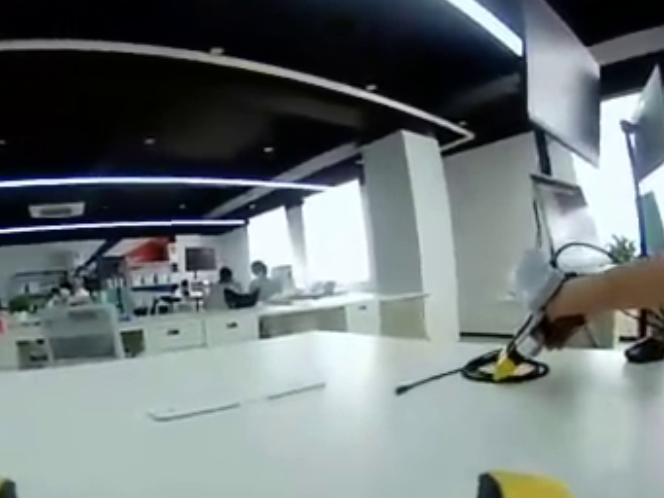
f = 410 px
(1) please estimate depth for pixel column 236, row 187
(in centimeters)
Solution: 608.8
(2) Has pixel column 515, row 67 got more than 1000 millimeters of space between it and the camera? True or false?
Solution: true
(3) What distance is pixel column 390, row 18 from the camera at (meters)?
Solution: 2.827
